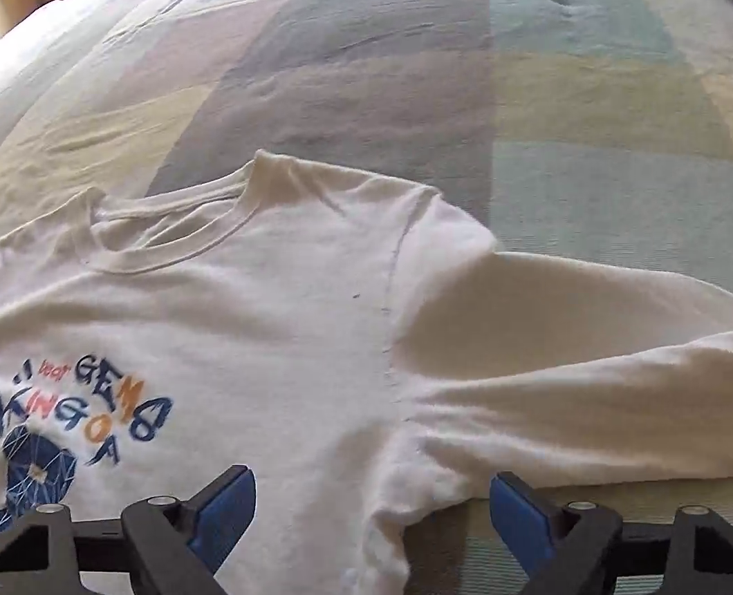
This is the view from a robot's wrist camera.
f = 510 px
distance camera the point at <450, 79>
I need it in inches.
about 14.4in

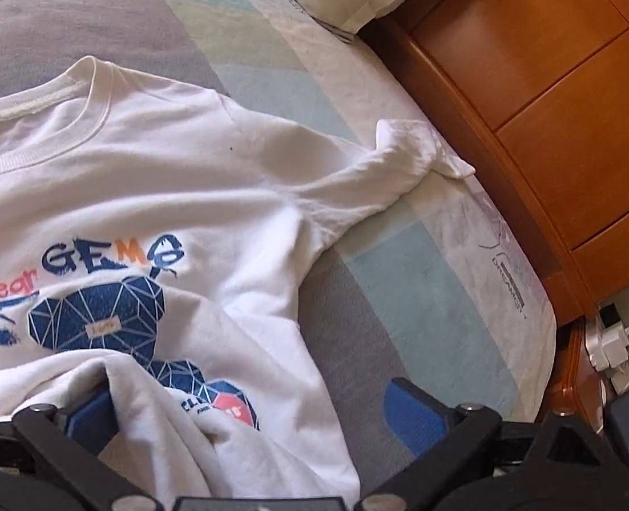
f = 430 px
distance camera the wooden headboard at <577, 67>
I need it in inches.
about 24.1in

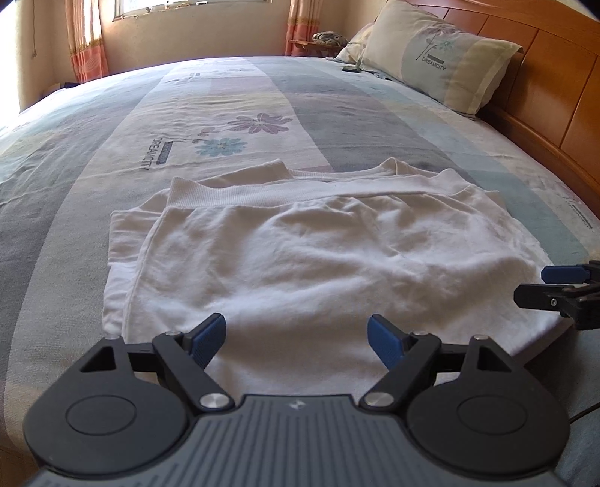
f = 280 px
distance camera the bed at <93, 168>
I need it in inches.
about 12.0in

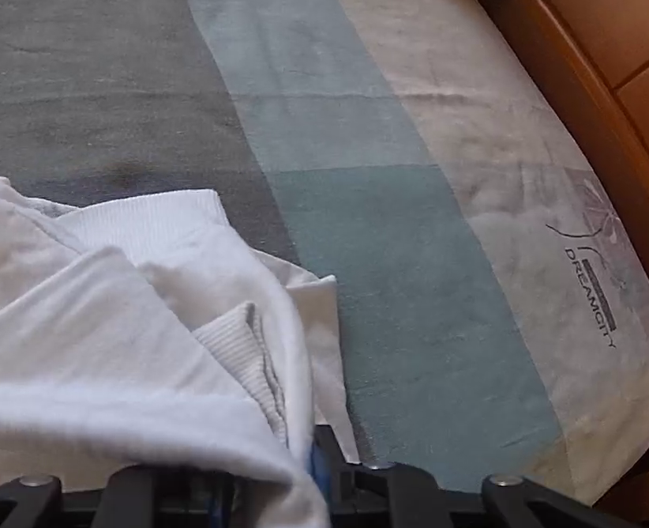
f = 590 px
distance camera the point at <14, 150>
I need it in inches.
about 10.5in

